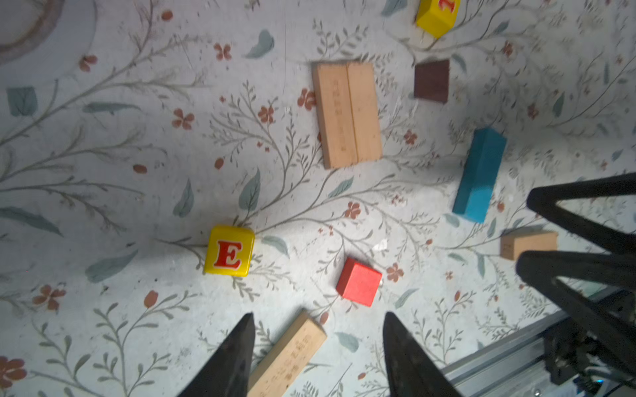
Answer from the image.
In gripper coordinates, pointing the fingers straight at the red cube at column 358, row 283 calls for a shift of 0.04 m right and 0.06 m down.
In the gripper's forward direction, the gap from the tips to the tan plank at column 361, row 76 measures 0.14 m.
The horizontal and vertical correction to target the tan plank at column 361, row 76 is 0.04 m right and 0.09 m up.
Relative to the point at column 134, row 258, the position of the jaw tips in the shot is lower.
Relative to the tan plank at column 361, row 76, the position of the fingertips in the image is lower.
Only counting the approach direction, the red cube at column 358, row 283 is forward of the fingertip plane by 0.08 m.
